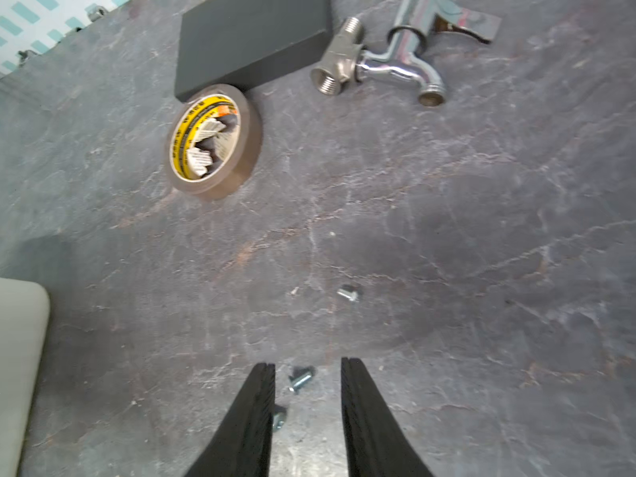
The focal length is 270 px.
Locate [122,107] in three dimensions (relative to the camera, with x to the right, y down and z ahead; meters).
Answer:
(-0.259, -0.161, 0.336)

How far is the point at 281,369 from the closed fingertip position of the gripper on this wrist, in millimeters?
103

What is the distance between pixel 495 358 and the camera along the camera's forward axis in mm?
150

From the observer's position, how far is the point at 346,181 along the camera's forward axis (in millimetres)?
202

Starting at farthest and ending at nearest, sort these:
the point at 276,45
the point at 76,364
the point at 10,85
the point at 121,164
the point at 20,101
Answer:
the point at 10,85, the point at 20,101, the point at 121,164, the point at 76,364, the point at 276,45

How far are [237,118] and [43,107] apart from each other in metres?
0.454

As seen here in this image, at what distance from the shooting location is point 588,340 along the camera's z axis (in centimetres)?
13.9

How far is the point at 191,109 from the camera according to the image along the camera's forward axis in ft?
0.836

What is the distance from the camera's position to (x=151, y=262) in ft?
0.847

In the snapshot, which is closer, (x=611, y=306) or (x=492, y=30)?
(x=611, y=306)

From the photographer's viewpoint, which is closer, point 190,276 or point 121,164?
point 190,276

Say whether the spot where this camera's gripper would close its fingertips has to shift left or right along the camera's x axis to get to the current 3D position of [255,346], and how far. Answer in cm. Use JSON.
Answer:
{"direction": "left", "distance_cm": 4.4}

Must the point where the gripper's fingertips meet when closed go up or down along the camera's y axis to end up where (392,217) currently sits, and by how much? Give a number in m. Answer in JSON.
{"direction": "up", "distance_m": 0.061}

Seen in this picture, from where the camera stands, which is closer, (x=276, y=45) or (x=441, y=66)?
(x=441, y=66)

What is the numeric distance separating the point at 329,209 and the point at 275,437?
151 millimetres

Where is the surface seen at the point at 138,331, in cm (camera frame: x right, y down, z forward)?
(-16.9, 8.1, 24.5)

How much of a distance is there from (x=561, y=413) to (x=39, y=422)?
43.6cm

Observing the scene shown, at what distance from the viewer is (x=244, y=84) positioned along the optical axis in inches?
9.89

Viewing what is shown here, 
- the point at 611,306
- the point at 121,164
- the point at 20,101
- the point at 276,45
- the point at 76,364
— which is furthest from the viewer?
the point at 20,101

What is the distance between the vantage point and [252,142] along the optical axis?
22.7cm

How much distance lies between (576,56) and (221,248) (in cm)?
27.4

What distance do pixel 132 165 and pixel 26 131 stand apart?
1.086 ft

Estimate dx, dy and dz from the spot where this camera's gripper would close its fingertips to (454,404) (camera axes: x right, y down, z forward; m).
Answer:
(0.078, 0.037, 0.055)

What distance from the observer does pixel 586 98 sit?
0.159 meters

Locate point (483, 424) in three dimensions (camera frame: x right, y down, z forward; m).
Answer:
(0.086, 0.090, 0.146)

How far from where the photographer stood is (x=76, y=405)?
0.254 meters

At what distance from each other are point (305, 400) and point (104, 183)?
331 millimetres
